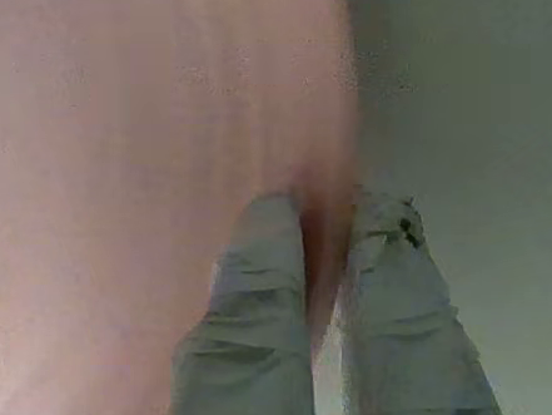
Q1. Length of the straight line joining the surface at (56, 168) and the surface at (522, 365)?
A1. Looks like 0.099 m.

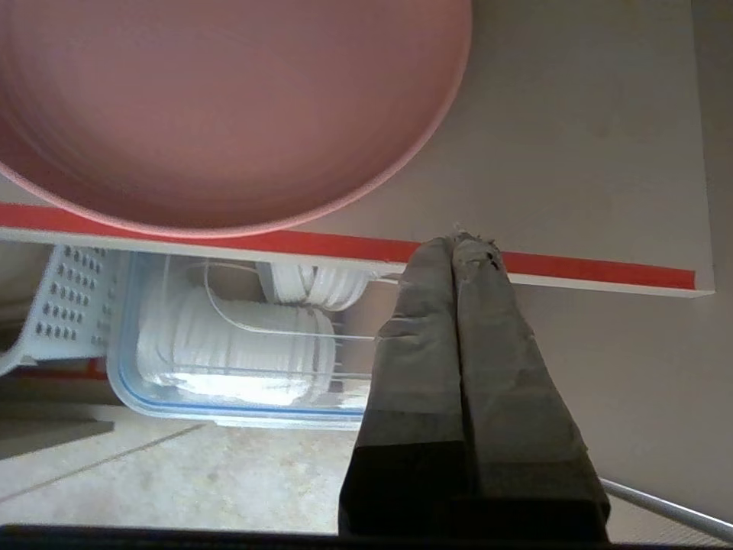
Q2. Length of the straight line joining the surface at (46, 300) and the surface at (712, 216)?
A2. Looks like 0.460 m.

